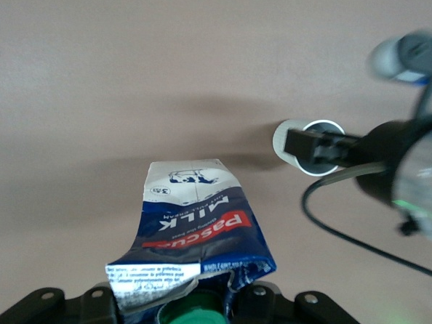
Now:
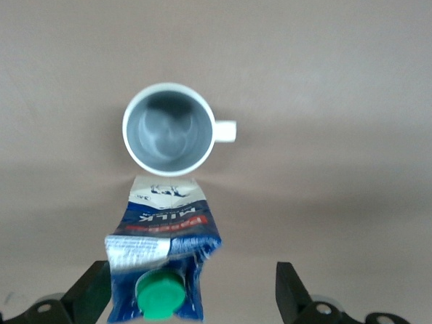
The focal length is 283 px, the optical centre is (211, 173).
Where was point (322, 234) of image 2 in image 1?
[388, 209]
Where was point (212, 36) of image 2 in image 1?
[326, 73]
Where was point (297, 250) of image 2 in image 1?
[370, 220]
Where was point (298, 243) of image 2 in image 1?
[371, 215]
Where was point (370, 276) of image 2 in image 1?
[419, 238]
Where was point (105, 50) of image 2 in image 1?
[255, 86]
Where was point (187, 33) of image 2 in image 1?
[309, 72]
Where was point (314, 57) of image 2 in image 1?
[394, 84]
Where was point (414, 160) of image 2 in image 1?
out of view
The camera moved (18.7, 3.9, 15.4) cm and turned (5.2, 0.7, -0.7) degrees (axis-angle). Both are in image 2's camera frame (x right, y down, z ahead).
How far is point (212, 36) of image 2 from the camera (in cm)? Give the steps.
Same point in image 1: (326, 73)
Lens distortion: small
Corrected for the turn = (326, 73) rotated by (-5.2, -0.7, 0.7) degrees = (320, 103)
Shift in x = 320 − 212 = 108 px
Pixels from centre = 320 − 211 = 109 px
Depth = (focal length × move right − pixels from centre × move ahead) ÷ shift = (283 × 18.7 − 109 × 15.4) ÷ 108 = (5292.1 − 1678.6) ÷ 108 = 3613.5 ÷ 108 = 33.5 cm
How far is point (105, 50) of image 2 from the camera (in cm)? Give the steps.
Same point in image 1: (255, 86)
Lens distortion: small
Corrected for the turn = (255, 86) rotated by (-5.2, -0.7, 0.7) degrees = (251, 114)
Shift in x = 251 − 105 = 146 px
Pixels from centre = 251 − 211 = 40 px
Depth = (focal length × move right − pixels from centre × move ahead) ÷ shift = (283 × 18.7 − 40 × 15.4) ÷ 146 = (5292.1 − 616) ÷ 146 = 4676.1 ÷ 146 = 32.0 cm
